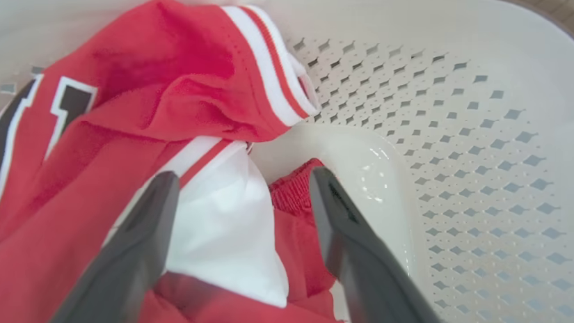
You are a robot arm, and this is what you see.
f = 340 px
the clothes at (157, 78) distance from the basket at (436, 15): 12.1 cm
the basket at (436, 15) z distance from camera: 14.8 cm
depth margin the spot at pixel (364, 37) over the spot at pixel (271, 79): 3.3 cm
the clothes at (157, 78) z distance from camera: 12.2 cm
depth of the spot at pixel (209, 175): 12.9 cm
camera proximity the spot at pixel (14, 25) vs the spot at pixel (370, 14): The spot at pixel (14, 25)
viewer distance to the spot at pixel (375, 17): 14.7 cm
